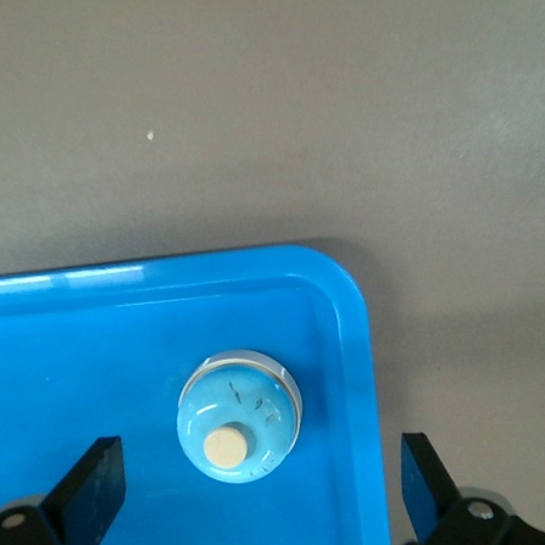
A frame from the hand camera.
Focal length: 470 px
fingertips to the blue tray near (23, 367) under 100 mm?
No.
